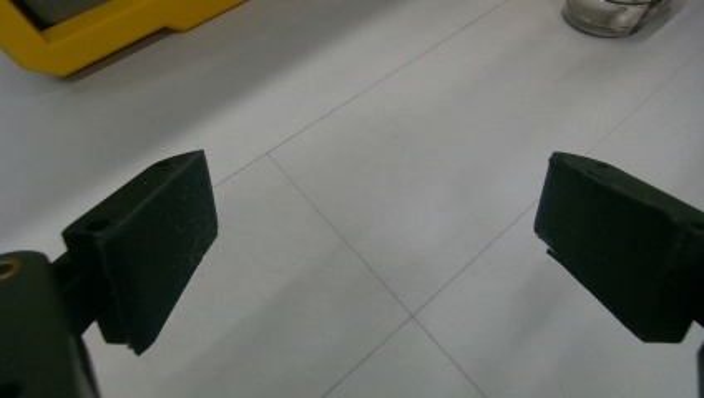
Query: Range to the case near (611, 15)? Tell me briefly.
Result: 17.5 centimeters from the camera.
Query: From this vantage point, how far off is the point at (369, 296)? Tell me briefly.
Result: It's about 12.7 centimeters away.
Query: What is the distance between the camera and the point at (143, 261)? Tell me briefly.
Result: Close to 6.6 centimeters.
